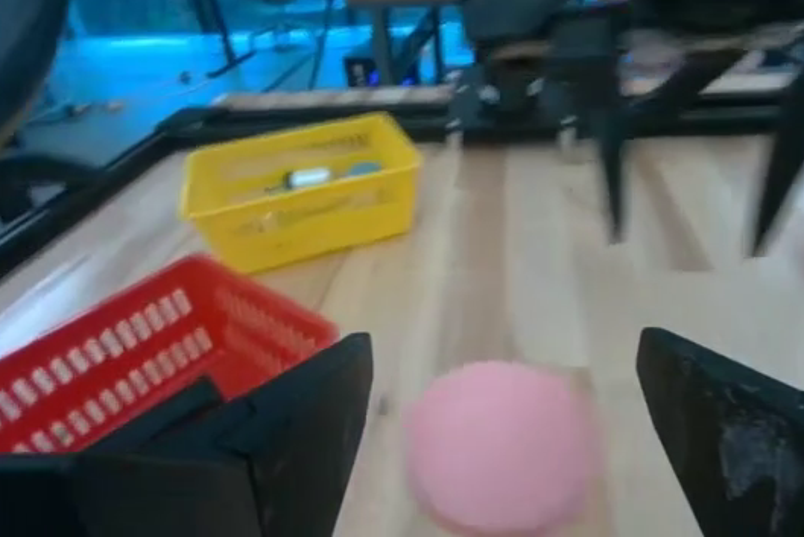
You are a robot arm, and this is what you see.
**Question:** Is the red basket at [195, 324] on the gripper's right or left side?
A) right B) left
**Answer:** B

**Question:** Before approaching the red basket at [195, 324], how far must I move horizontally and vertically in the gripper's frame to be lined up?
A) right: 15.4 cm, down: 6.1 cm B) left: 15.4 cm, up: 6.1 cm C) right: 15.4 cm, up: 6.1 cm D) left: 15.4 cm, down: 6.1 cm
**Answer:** D

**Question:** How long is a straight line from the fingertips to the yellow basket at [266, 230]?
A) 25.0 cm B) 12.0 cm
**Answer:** A

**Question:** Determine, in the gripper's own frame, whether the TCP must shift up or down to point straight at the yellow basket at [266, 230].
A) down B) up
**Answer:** A

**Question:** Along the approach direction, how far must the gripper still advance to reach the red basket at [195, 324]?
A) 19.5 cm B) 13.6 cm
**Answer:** B

